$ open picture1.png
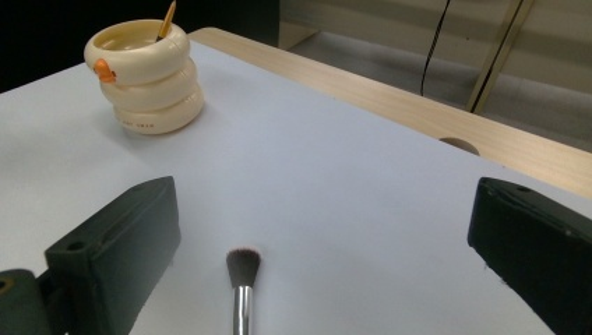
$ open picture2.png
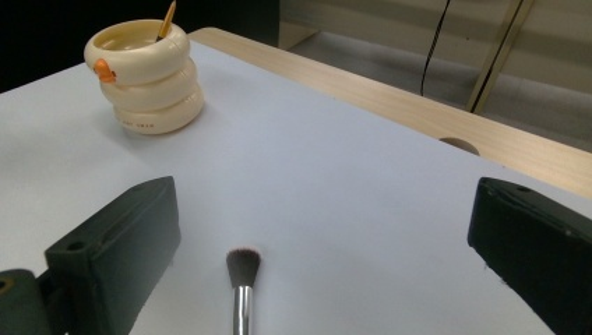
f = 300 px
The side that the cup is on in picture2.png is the left.
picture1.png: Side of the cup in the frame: left.
